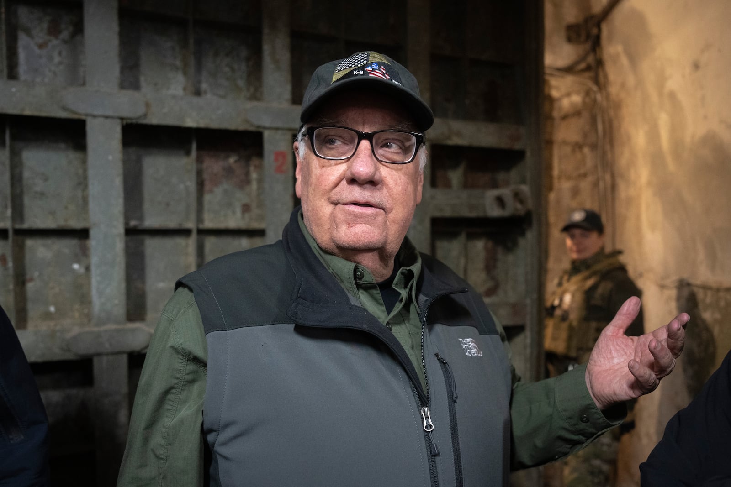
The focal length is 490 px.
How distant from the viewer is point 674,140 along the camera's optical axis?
139 inches

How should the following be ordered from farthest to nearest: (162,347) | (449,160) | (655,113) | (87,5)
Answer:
(655,113) > (449,160) > (87,5) > (162,347)

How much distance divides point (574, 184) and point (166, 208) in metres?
3.47

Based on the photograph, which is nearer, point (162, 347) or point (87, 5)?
point (162, 347)

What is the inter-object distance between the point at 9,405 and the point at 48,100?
130cm

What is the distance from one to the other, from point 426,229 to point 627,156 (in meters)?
2.47

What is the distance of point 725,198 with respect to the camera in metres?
2.92

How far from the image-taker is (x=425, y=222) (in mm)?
2738

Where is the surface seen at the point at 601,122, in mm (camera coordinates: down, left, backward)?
(-1082, -2096, -4395)

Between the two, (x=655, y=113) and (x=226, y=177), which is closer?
(x=226, y=177)

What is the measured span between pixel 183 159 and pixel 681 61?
3312 millimetres

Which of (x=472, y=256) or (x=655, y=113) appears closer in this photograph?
(x=472, y=256)

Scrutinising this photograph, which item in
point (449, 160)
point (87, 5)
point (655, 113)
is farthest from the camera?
point (655, 113)

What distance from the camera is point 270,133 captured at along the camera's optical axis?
2.43 metres

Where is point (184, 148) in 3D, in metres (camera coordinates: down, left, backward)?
(-0.47, 0.89, -2.42)

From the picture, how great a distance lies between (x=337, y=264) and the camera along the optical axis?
52.9 inches

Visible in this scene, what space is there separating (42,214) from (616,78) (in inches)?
170

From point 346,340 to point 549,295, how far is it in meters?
3.31

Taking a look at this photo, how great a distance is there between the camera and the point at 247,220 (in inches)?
99.9

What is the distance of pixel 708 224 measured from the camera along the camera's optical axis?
3115 mm

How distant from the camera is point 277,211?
244cm

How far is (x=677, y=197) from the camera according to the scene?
3.51 meters

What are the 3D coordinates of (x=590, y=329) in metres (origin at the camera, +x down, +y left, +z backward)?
(0.61, -1.61, -3.53)
